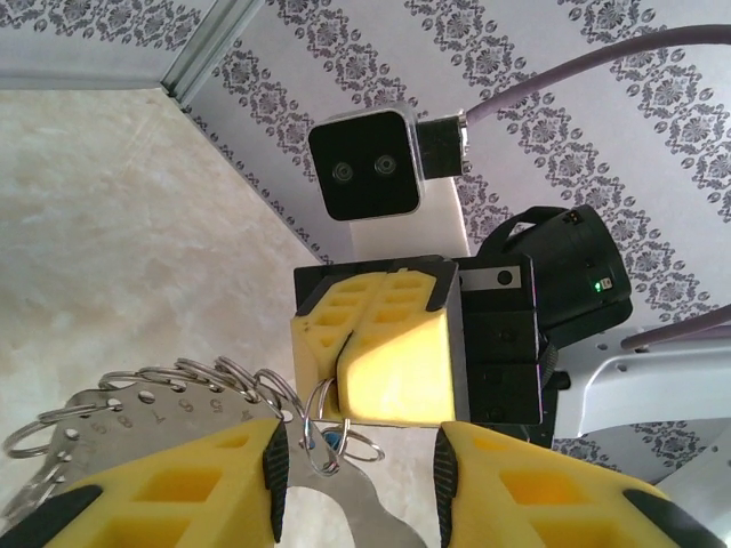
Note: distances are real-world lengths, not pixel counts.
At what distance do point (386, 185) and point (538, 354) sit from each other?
0.091 m

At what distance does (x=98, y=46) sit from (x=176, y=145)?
0.441 ft

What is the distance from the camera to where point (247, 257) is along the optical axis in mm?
531

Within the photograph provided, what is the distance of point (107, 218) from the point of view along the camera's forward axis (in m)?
0.409

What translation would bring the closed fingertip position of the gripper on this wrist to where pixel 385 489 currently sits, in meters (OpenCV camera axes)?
(0.028, 0.185, 0.371)

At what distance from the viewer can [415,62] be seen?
60.9 centimetres

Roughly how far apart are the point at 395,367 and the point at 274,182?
64.3 cm

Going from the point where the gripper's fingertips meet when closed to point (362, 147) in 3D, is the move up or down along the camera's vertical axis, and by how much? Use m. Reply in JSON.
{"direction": "up", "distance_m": 0.085}

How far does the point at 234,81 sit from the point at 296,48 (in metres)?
0.111

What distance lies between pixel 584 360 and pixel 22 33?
565 mm

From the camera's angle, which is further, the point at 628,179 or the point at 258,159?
the point at 258,159

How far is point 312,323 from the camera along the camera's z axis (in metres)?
0.140

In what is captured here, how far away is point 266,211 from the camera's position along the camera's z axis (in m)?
0.627

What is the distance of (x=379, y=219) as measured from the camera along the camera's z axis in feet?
0.636

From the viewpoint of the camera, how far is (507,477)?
0.071 metres

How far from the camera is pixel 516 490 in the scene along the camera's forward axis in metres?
0.073

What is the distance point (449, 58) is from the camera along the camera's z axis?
1.959ft

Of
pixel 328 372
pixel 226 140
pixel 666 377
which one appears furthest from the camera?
pixel 226 140

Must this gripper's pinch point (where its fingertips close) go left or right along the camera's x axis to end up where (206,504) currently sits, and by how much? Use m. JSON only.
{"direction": "left", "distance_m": 0.021}

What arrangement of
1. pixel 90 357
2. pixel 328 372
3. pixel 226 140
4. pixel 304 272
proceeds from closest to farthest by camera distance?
1. pixel 328 372
2. pixel 304 272
3. pixel 90 357
4. pixel 226 140

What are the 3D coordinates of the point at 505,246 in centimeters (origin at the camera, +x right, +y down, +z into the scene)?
(8.2, -1.8, 25.1)

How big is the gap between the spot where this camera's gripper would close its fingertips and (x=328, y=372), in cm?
2.7

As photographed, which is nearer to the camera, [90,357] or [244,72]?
[90,357]

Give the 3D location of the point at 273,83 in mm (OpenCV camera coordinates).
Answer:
(-125, -289, 666)

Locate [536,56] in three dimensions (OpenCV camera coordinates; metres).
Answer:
(0.229, -0.284, 0.571)

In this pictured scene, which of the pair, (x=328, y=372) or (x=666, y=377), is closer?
(x=328, y=372)

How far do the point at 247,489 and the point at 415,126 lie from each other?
0.148 metres
